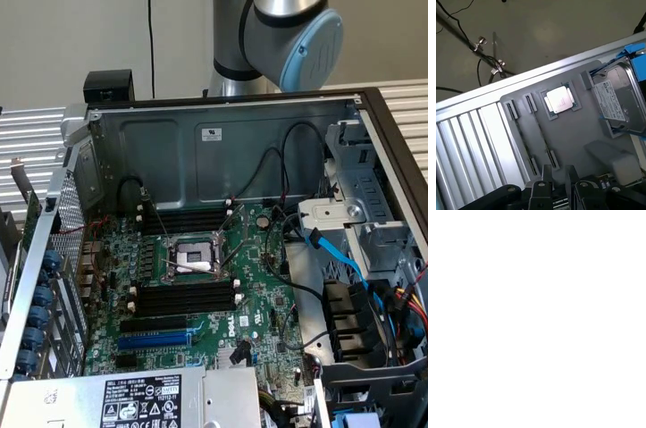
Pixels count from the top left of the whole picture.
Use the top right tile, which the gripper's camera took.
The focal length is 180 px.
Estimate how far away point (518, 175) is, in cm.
34.1
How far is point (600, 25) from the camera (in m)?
1.238
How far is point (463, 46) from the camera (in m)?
1.195
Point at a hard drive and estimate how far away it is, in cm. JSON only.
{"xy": [621, 101], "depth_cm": 23.7}
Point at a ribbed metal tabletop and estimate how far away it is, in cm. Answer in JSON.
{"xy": [466, 156], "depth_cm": 33.8}
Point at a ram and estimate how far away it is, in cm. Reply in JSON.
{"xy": [542, 132], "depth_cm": 33.7}
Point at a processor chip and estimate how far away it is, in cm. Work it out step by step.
Pixel: (559, 99)
Opposite edges: (546, 105), (572, 94)
Size in pixels = √((572 - 546)² + (105 - 94)²) = 28 px
Physical size ≈ 5.0 cm
Distance from the camera = focal length · physical size / size in pixels = 180 · 5.0 / 28 = 32.1 cm
